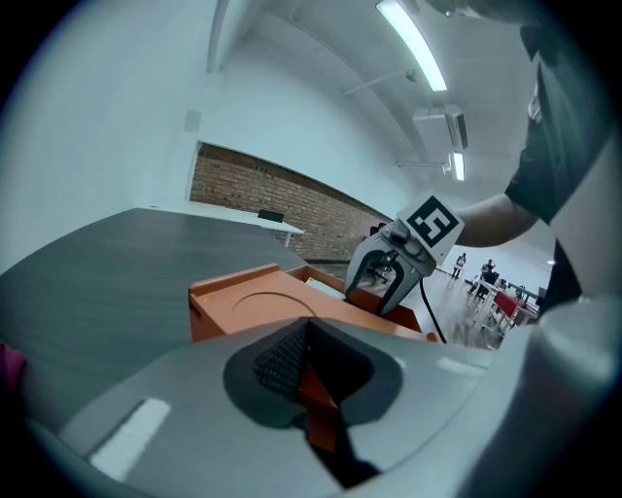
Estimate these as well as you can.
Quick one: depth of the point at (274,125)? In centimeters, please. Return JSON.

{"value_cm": 143.3}

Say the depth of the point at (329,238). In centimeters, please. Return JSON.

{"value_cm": 268.2}

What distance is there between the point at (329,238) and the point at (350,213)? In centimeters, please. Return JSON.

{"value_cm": 65.8}

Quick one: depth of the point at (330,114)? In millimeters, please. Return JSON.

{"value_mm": 1709}

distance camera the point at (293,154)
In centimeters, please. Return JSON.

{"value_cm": 169.8}

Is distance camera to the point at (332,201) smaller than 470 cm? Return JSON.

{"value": true}

